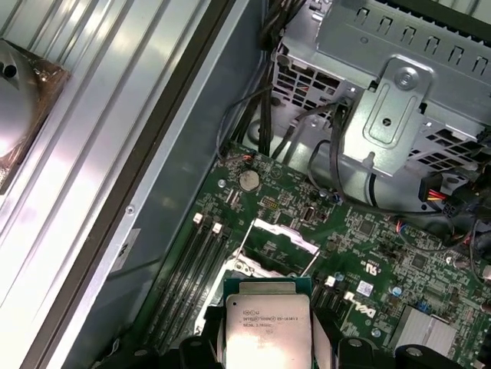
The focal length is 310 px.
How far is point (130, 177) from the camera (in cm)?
15.6
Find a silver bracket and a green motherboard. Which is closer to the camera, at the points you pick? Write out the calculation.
Silver bracket: at (386, 123), depth ≈ 22.3 cm
Green motherboard: at (369, 276), depth ≈ 29.0 cm
Compare the depths: 22.3 < 29.0
Closer: silver bracket
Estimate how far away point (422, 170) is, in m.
0.312
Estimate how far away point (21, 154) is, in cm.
33.9
